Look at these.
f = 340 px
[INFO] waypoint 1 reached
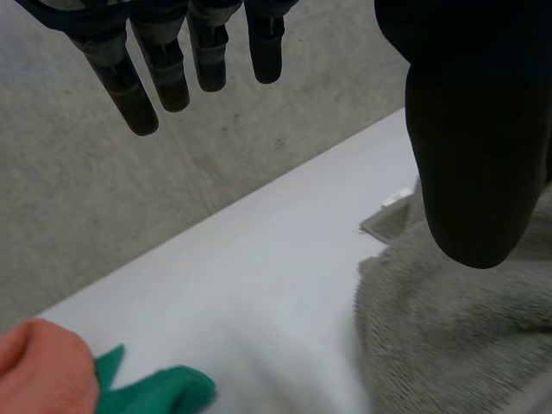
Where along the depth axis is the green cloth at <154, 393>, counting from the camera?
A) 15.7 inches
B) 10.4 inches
B
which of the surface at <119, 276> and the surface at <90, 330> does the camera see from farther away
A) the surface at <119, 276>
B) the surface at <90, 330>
A
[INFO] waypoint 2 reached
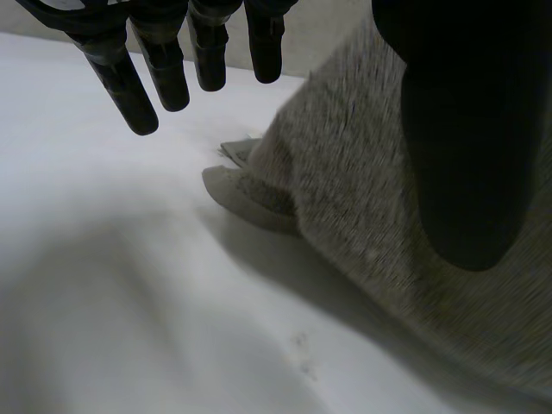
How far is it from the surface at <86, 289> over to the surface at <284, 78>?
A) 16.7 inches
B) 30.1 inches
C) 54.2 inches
B
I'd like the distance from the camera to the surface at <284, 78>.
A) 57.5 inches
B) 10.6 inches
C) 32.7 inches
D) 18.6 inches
C
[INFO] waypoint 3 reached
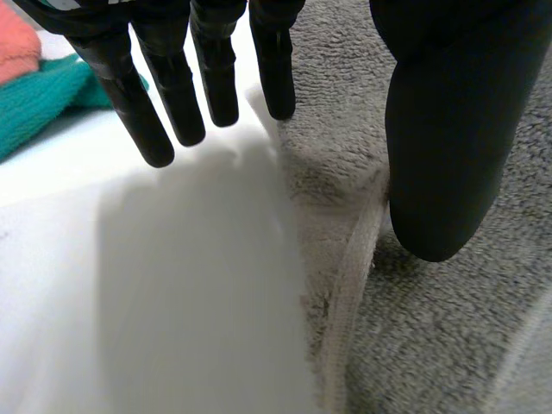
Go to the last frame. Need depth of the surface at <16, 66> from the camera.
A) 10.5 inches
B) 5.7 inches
A
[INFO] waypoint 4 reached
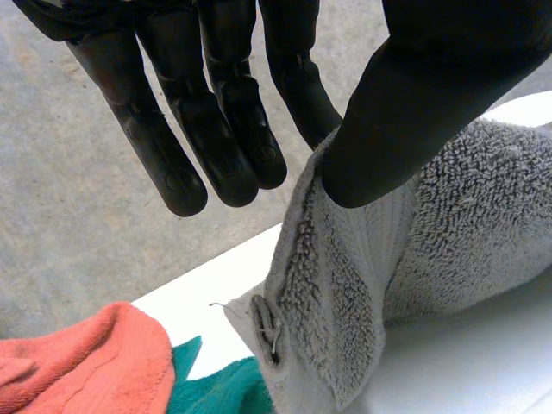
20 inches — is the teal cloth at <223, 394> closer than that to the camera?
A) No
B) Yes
B
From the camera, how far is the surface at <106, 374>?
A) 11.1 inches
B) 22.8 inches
A
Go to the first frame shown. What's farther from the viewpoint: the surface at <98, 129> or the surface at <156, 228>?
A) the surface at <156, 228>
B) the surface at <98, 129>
A
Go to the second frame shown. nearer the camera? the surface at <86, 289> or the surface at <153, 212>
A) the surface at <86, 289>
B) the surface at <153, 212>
A
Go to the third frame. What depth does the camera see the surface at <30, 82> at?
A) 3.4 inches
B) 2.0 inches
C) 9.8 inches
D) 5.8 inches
C
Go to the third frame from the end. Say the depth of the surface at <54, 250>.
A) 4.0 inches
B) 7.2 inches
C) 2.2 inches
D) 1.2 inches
B
